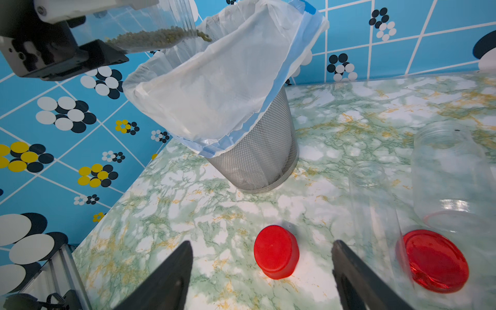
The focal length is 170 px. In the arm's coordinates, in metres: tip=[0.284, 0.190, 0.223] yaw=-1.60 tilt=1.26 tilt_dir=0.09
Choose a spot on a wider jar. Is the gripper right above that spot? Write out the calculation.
Wider jar: pixel (452, 176)
Where the gripper would land: (313, 302)
Error right in the image ≈ 0.241 m
Error up in the image ≈ 0.135 m
Image right, in the arm's axes = (cos(yaw), sin(yaw)) = (cos(-1.60), sin(-1.60)) = (-0.029, -1.000)
Image up, in the arm's axes = (-sin(yaw), cos(yaw)) = (1.000, -0.029)
Move = error right · image right + error up · image up = 0.241 · (-0.029, -1.000) + 0.135 · (1.000, -0.029) = (0.128, -0.245) m
Goal = tip + move = (0.284, 0.190) + (0.128, -0.245) = (0.412, -0.055) m
Length of the move = √(0.128² + (-0.245)²) = 0.276 m
Lined up (within 0.02 m)? 0.276 ≥ 0.02, so no
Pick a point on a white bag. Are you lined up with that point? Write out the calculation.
White bag: pixel (205, 88)
Where the gripper would land: (313, 302)
Error right in the image ≈ -0.048 m
Error up in the image ≈ 0.141 m
Image right, in the arm's axes = (cos(yaw), sin(yaw)) = (cos(-1.60), sin(-1.60)) = (-0.029, -1.000)
Image up, in the arm's axes = (-sin(yaw), cos(yaw)) = (1.000, -0.029)
Move = error right · image right + error up · image up = -0.048 · (-0.029, -1.000) + 0.141 · (1.000, -0.029) = (0.142, 0.044) m
Goal = tip + move = (0.284, 0.190) + (0.142, 0.044) = (0.426, 0.234) m
Length of the move = √(0.142² + 0.044²) = 0.149 m
Lined up (within 0.02 m)? 0.149 ≥ 0.02, so no
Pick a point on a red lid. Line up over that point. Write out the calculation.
Red lid: pixel (276, 251)
Where the gripper would land: (313, 302)
Error right in the image ≈ -0.040 m
Error up in the image ≈ 0.054 m
Image right, in the arm's axes = (cos(yaw), sin(yaw)) = (cos(-1.60), sin(-1.60)) = (-0.029, -1.000)
Image up, in the arm's axes = (-sin(yaw), cos(yaw)) = (1.000, -0.029)
Move = error right · image right + error up · image up = -0.040 · (-0.029, -1.000) + 0.054 · (1.000, -0.029) = (0.055, 0.038) m
Goal = tip + move = (0.284, 0.190) + (0.055, 0.038) = (0.339, 0.228) m
Length of the move = √(0.055² + 0.038²) = 0.067 m
Lined up already (within 0.02 m)? 0.067 ≥ 0.02, so no
